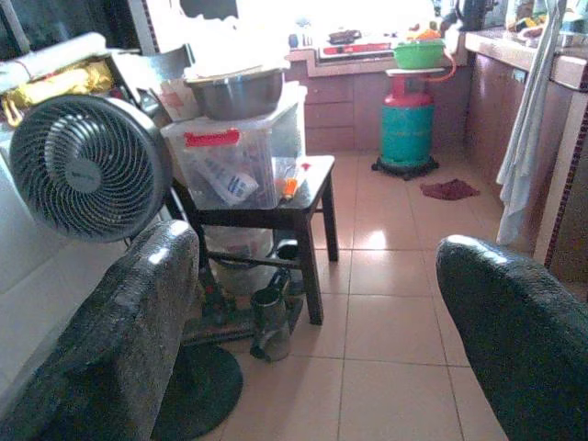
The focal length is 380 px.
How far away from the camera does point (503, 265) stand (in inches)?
2.96

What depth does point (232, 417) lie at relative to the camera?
0.916m

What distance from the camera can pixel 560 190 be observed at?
1.083m

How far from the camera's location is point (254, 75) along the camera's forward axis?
0.872 metres

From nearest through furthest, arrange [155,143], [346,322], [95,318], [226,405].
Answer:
[95,318]
[155,143]
[226,405]
[346,322]

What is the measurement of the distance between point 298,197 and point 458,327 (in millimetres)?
918

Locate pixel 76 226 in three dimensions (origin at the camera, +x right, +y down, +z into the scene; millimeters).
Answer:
(-384, 11, 644)

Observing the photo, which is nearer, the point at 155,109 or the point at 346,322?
the point at 155,109

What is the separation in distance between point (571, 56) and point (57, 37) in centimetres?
131.0

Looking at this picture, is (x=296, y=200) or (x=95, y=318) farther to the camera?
(x=296, y=200)

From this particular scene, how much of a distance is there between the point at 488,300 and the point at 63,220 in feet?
2.358

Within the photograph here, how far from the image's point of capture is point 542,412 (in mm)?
64

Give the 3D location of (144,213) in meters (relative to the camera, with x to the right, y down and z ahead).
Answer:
(-0.260, -0.011, 0.632)

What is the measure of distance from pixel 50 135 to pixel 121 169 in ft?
0.407

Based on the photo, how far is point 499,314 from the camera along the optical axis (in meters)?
0.074

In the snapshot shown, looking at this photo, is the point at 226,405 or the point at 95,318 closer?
the point at 95,318

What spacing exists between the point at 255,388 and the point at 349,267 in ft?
1.891

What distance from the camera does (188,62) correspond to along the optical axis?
1.202 m

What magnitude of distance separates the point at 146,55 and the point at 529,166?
1.255 metres

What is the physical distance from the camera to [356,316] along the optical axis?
117.3 centimetres

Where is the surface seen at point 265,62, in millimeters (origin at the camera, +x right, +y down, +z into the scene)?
(-75, -379, 893)

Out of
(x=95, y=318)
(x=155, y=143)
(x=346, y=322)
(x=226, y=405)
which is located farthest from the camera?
(x=346, y=322)

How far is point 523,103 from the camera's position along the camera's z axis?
1.175 meters
